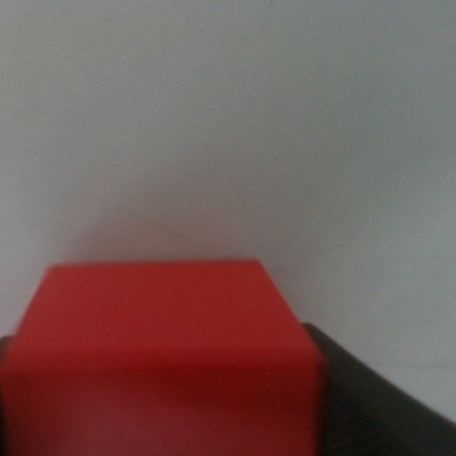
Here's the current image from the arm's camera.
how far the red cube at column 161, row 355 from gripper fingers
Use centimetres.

Roughly 2.1 cm.

